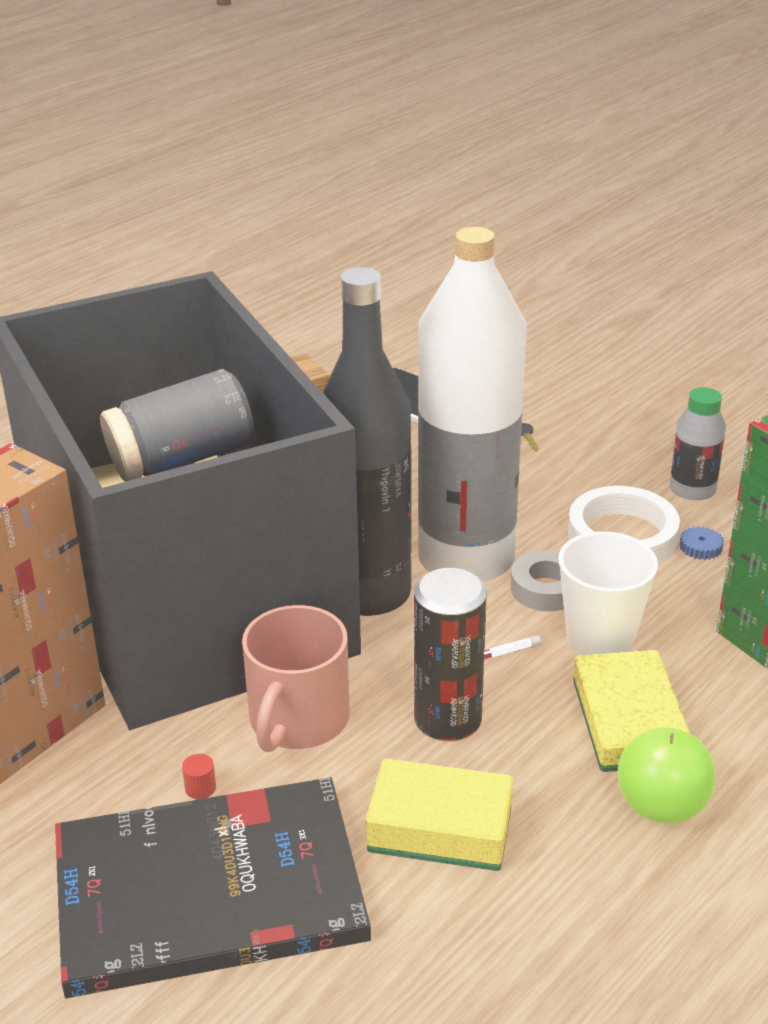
Question: quick check: the mug at (298, 694) or the gear at (701, 543) closer to cam? Format: JSON
Answer: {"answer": "mug"}

Question: How distant is the cup at (605, 608) from the book at (205, 886)? (Unit: cm) Round it. Format: JSON
Answer: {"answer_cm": 38}

Question: Between the mug at (298, 694) and the point at (277, 690), how far is it? (Unit: cm) Round it. Format: JSON
Answer: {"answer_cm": 2}

